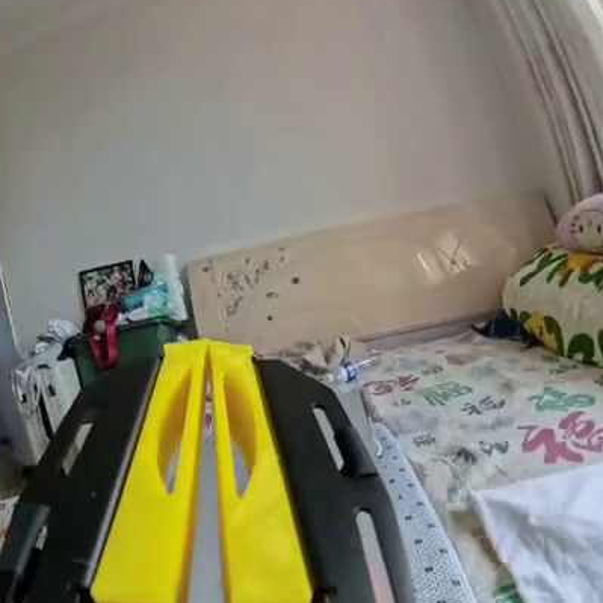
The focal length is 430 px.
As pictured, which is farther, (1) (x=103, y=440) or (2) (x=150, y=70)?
(2) (x=150, y=70)

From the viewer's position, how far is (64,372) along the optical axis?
169.1 centimetres

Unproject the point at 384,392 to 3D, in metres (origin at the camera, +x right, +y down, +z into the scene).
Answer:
(0.273, 0.284, 1.361)

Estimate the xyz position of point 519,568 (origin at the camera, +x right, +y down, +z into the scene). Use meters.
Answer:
(0.290, 0.315, 0.440)

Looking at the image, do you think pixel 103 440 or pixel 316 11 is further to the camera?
pixel 316 11

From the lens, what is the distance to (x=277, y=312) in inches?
83.12

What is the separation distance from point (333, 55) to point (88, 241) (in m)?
1.654

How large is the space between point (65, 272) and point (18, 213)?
479 millimetres

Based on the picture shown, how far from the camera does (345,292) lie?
7.012 feet

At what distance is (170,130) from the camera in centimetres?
211.4

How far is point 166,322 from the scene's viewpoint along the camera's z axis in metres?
1.927

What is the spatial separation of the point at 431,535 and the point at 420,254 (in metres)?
1.752

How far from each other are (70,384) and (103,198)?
39.99 inches

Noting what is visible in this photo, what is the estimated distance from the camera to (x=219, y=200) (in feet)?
7.003

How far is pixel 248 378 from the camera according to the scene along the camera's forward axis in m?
0.101

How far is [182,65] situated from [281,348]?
1.614 meters

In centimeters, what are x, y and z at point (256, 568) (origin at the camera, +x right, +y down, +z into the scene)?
(-0.6, 4.2, 5.9)

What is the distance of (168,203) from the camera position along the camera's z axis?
2.121 meters

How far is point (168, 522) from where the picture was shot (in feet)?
0.209

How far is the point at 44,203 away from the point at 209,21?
1386mm
